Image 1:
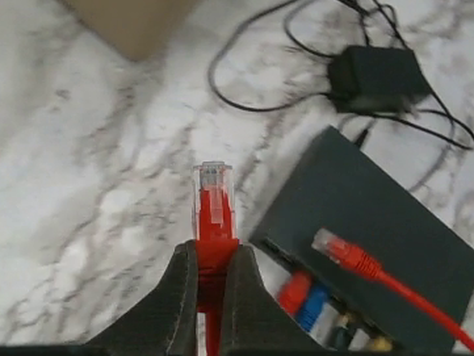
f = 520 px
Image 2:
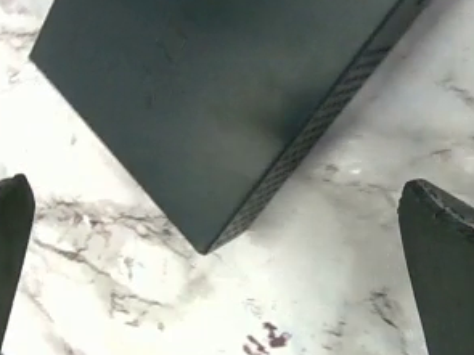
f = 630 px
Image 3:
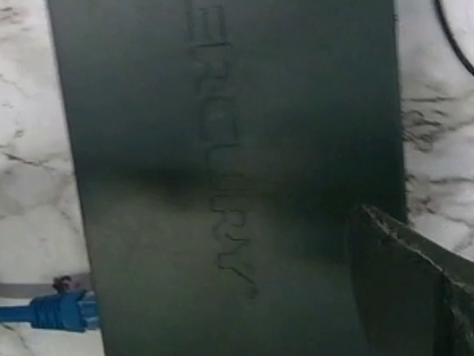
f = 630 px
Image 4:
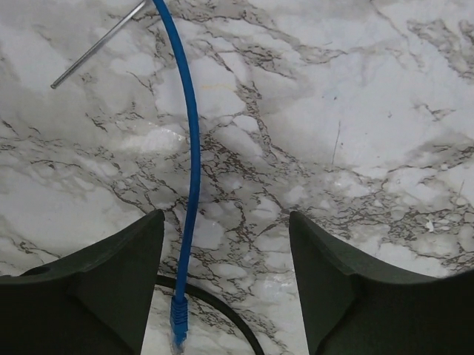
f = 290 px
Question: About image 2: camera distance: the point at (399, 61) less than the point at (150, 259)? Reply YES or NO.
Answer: YES

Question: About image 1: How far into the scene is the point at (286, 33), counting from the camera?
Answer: Around 41 centimetres

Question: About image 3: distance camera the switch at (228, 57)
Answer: Around 17 centimetres

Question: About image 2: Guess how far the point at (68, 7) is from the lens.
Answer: Around 21 centimetres

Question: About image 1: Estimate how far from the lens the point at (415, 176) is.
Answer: Around 41 centimetres

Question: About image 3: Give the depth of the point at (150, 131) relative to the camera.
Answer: Around 19 centimetres

